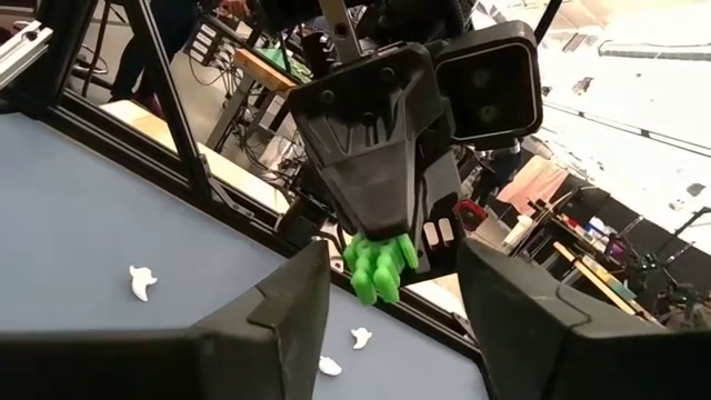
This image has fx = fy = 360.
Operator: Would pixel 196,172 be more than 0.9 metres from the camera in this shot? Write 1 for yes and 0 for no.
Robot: 0
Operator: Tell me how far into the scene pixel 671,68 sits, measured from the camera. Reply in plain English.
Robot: 3.37 metres from the camera.
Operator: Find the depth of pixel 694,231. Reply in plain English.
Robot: I'd estimate 3.06 metres.
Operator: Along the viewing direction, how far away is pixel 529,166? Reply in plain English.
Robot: That's 3.97 metres.
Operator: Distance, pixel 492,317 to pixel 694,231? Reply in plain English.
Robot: About 4.15 metres, straight-line.
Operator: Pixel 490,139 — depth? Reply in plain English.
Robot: It's 0.19 metres away.
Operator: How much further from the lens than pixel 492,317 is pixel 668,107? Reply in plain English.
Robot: Pixel 668,107 sits 3.35 metres further back.
